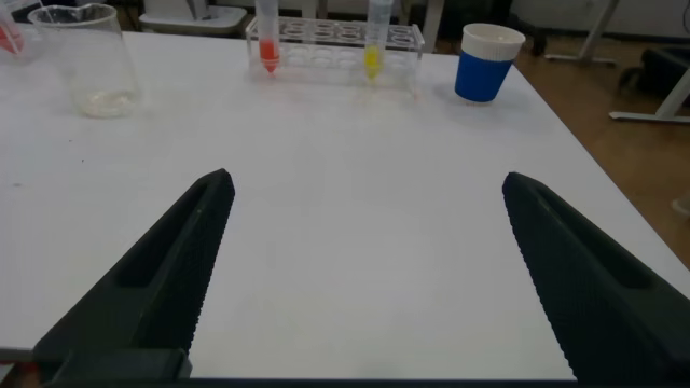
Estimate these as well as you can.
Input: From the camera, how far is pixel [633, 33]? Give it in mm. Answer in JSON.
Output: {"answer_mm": 3289}
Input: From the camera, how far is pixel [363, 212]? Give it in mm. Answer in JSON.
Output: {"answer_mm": 323}
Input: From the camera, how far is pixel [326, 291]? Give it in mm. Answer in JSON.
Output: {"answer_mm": 260}
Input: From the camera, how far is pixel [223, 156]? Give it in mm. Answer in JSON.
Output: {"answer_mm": 376}
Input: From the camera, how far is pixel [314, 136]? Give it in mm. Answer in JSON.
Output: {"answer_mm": 414}
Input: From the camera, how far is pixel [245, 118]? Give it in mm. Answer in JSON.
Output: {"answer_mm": 438}
